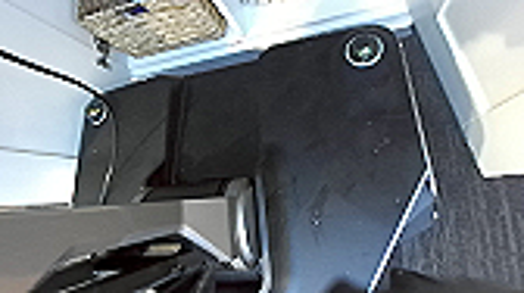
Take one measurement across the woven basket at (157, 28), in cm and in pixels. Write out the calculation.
Actual span ≈ 34.3 cm
Opposite edges: (85, 28), (226, 28)
Span in the image = 226 - 85 = 141 px
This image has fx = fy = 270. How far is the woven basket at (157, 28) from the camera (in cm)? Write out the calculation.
Depth = focal length × actual span / span in the image = 270 × 34.3 / 141 = 65.7 cm
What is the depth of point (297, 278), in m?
0.382
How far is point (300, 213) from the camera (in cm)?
40.3
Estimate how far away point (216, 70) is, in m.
0.582
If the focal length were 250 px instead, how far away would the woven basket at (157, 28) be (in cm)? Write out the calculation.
Depth = focal length × actual span / span in the image = 250 × 34.3 / 141 = 60.8 cm
